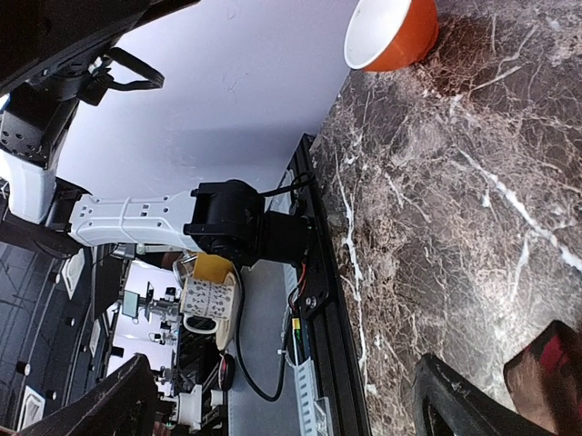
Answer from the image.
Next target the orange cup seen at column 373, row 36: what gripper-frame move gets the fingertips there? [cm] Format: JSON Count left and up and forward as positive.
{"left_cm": -9.0, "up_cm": 13.7, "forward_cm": 26.0}
